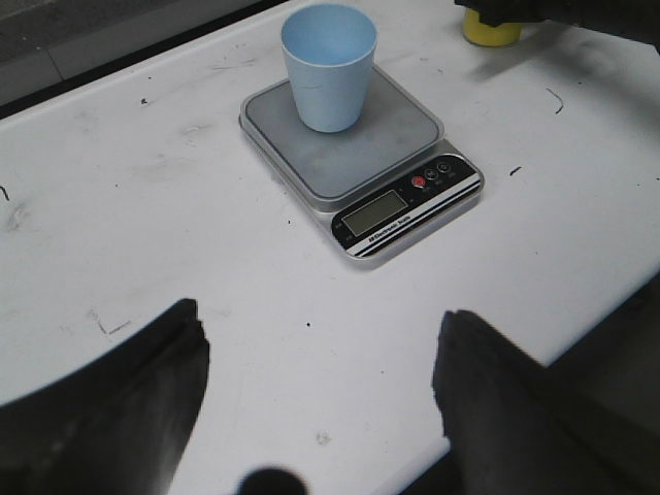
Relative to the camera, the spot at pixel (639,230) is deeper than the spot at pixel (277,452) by 0.097 meters.
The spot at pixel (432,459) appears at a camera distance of 0.335 meters.
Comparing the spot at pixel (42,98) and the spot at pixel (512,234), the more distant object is the spot at pixel (42,98).
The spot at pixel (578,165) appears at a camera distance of 0.474 meters.
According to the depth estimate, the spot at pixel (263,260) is 0.419 meters from the camera.
